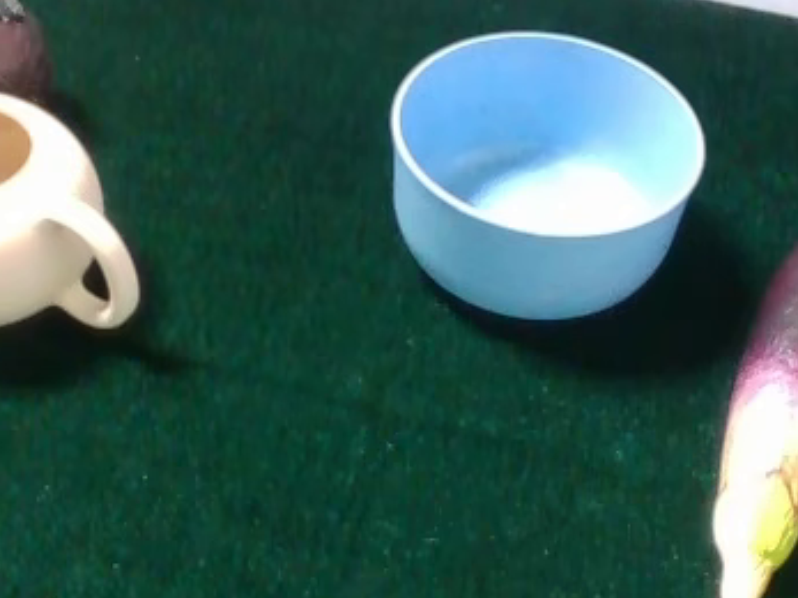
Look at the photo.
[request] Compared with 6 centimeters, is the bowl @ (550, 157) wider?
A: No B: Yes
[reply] B: Yes
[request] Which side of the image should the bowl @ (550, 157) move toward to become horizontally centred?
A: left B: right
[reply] A: left
